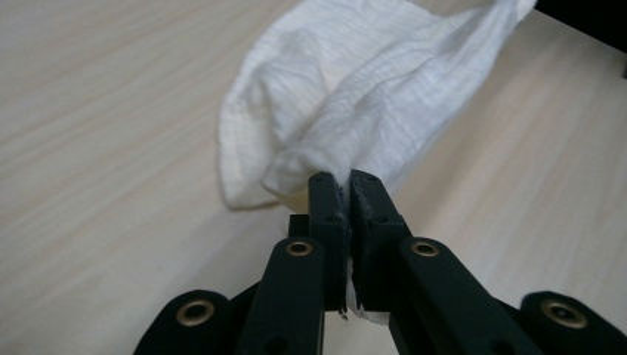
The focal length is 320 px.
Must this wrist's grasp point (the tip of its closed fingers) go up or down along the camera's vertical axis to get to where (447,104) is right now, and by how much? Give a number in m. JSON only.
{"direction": "up", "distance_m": 0.041}

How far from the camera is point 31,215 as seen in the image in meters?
0.173

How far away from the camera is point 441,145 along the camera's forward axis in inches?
8.77

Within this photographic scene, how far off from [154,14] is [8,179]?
16.7 centimetres

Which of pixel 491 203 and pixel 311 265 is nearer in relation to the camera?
pixel 311 265

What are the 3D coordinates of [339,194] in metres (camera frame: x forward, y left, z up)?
(0.095, -0.008, -0.005)

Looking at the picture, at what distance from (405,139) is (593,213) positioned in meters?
0.167

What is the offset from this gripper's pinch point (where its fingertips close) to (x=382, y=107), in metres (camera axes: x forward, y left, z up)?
(0.026, -0.020, 0.038)

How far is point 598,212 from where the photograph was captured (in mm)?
207

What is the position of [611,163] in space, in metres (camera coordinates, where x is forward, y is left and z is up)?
(0.228, -0.213, 0.010)

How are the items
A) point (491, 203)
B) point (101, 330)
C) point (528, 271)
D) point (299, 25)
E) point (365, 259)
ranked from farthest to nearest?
1. point (299, 25)
2. point (491, 203)
3. point (528, 271)
4. point (101, 330)
5. point (365, 259)

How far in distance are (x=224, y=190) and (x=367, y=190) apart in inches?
4.76

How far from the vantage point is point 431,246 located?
7.2 centimetres

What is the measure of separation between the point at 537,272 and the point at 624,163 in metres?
0.124

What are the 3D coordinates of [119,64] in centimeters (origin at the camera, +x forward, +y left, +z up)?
(23.4, 14.3, 8.4)

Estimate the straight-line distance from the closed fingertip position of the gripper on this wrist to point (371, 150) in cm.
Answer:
2.4

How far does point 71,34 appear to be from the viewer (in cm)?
24.6

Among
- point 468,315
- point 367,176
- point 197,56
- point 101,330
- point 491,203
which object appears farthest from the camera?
point 197,56

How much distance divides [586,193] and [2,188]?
1.182ft

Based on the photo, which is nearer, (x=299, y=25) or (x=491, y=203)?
(x=491, y=203)

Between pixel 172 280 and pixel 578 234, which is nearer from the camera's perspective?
pixel 172 280

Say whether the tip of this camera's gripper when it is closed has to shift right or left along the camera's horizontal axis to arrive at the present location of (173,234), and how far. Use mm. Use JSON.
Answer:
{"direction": "left", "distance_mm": 86}

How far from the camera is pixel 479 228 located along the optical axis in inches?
7.62

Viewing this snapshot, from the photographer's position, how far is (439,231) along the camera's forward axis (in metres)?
0.191

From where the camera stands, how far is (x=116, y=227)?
0.174 m

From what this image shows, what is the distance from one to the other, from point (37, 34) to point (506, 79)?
37.2cm

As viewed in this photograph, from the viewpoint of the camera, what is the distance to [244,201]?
0.619 ft
